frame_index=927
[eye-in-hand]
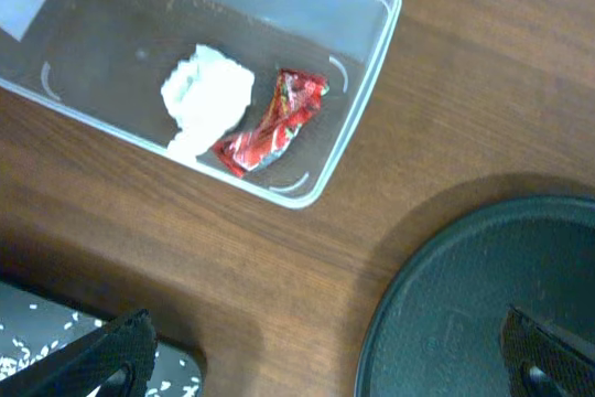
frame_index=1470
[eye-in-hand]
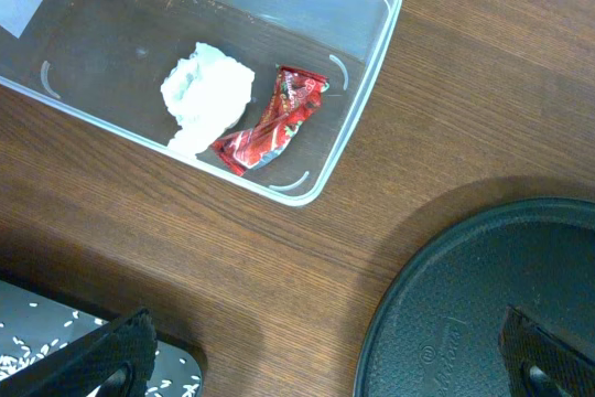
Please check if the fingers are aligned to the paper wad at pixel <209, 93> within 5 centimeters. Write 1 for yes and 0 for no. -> 0
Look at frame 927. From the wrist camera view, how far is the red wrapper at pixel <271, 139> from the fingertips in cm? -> 22.3 centimeters
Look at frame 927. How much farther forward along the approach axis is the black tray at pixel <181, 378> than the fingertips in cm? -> 12.3 centimeters
